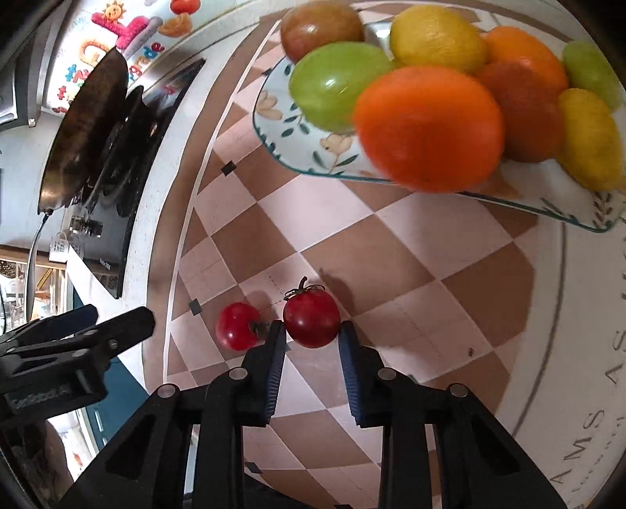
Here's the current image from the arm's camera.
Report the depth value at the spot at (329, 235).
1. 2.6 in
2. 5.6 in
2. 5.6 in
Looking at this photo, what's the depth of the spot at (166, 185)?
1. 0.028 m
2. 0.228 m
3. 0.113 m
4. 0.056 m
2. 0.228 m
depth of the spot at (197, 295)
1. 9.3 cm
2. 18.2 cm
2. 18.2 cm
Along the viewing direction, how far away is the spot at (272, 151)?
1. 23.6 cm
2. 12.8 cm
2. 12.8 cm
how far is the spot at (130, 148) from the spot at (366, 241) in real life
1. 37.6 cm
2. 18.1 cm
1. 37.6 cm
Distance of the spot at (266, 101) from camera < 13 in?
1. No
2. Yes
2. Yes
